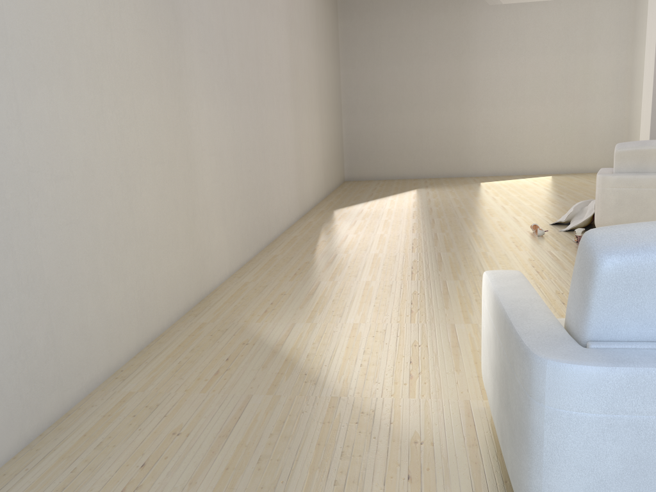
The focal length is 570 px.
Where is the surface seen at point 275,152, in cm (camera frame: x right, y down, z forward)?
(-54, -98, 592)

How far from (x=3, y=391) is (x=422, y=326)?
6.61 ft

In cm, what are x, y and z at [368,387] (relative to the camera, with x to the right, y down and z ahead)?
(17, 61, 243)

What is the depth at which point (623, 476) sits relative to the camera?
1257 mm

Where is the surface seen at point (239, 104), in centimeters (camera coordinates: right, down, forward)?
(-74, -117, 471)

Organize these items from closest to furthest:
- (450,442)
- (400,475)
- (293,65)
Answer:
1. (400,475)
2. (450,442)
3. (293,65)

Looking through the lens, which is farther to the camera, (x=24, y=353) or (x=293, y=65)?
(x=293, y=65)

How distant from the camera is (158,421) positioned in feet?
7.31

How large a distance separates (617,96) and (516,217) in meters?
5.85

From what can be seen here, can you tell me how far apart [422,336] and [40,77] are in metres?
2.12

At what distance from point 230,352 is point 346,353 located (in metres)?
0.60

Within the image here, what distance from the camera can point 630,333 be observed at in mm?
1314

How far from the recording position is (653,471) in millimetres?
1245

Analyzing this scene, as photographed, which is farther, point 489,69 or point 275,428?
point 489,69

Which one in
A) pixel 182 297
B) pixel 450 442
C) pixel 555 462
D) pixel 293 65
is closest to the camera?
pixel 555 462

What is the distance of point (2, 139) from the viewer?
6.58 ft

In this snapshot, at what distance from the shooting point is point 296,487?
1.78 metres

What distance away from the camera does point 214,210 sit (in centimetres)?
410

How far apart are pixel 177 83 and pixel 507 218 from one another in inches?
165

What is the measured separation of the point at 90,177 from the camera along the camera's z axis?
100 inches

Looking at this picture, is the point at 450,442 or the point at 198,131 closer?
the point at 450,442

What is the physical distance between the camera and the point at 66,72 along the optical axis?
2.38 metres

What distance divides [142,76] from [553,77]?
9.53 metres
